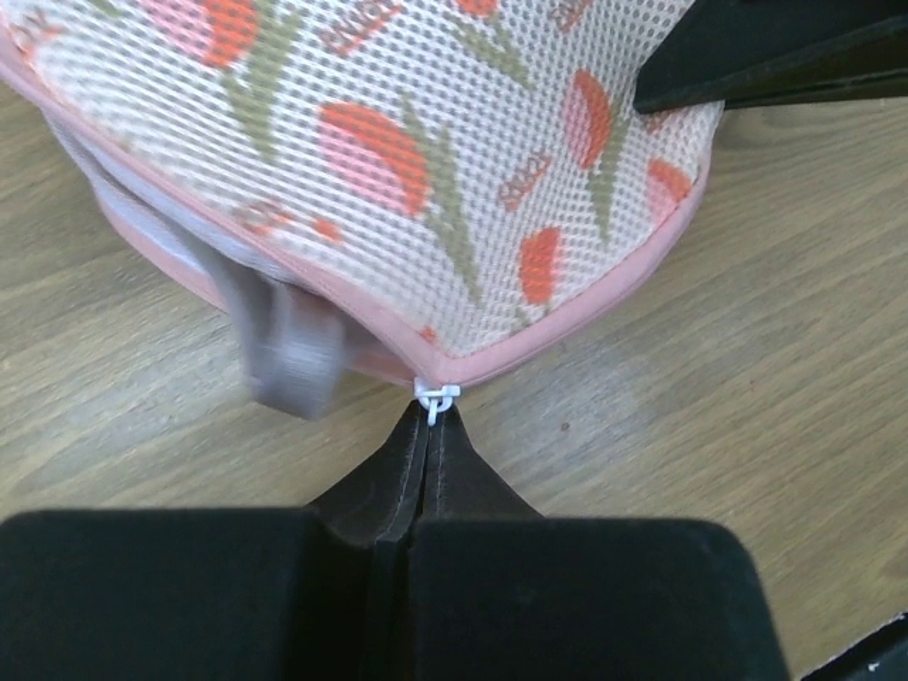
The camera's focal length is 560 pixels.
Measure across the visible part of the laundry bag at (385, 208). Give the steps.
True size: about 16.9 cm
Opposite edges: (101, 208), (695, 208)
Apparent size = 695 - 101 = 594 px
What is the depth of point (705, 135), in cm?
16.2
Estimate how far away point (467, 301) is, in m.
0.139
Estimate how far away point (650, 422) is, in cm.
19.1
